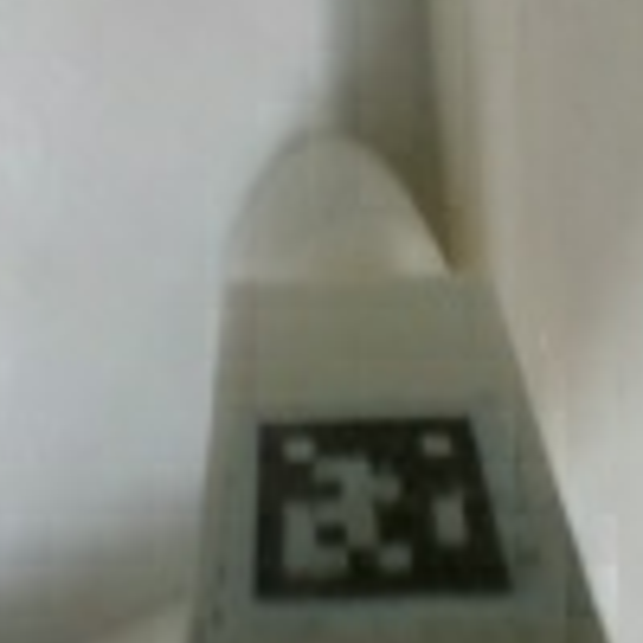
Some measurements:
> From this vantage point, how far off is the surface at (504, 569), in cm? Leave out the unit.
8
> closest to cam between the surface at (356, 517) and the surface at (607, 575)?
surface at (356, 517)
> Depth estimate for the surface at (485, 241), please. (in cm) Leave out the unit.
13
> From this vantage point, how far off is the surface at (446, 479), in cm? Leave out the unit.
8
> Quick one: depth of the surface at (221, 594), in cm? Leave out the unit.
7
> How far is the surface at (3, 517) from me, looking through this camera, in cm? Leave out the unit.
15
